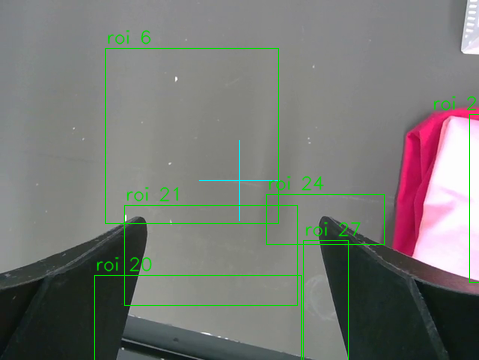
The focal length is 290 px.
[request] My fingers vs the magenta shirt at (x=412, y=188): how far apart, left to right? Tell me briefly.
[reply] Just about 182 millimetres right.
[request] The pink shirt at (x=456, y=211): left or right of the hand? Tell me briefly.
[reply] Going by the photo, right.
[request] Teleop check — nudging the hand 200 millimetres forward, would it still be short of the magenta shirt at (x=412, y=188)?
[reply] no
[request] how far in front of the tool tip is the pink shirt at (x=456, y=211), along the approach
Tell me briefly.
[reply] Looks like 63 millimetres.
